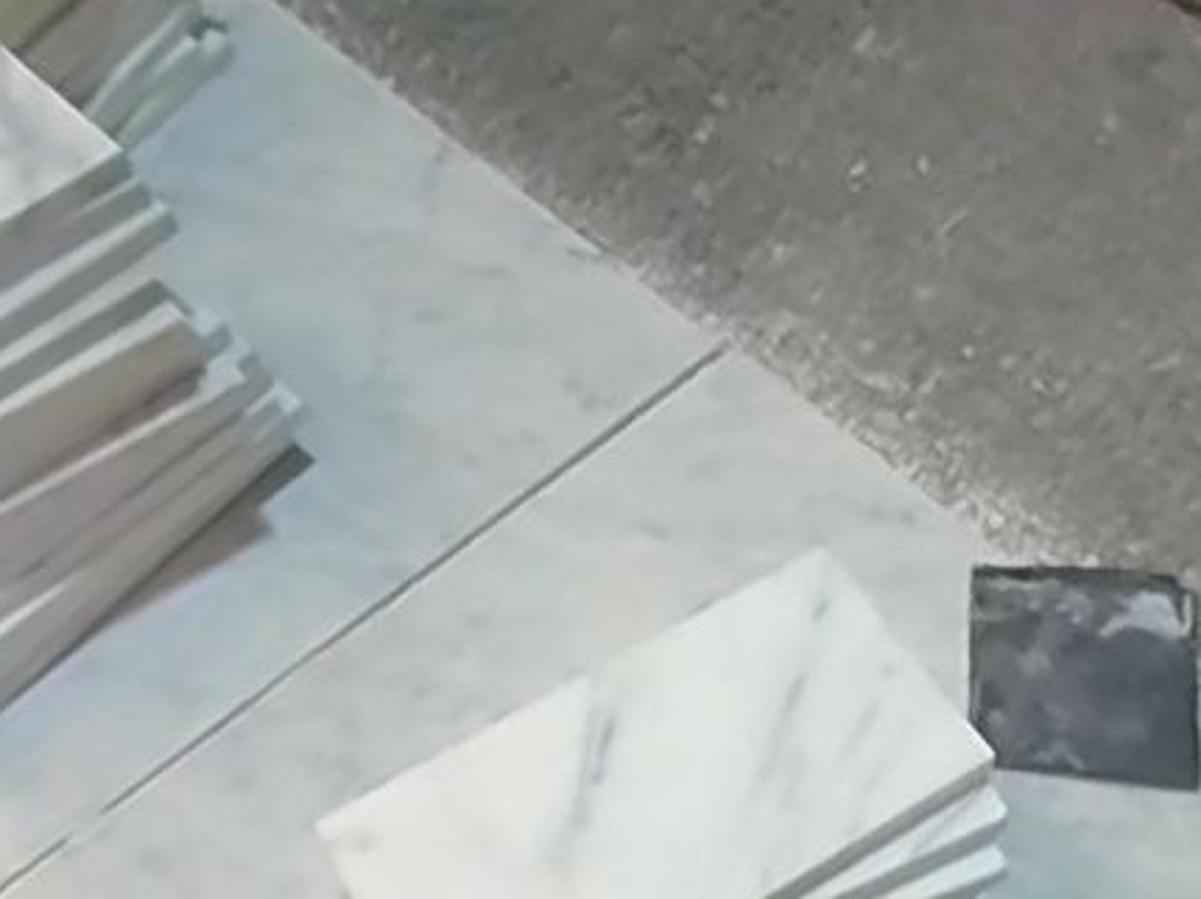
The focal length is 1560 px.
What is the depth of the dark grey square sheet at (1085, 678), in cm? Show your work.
Endpoints: (968, 677), (1199, 677)
Real size: about 7.1 cm
Size in pixels = 1199 - 968 = 231 px
Distance from the camera = focal length * real size / size in pixels = 1560 * 7.1 / 231 = 47.9 cm
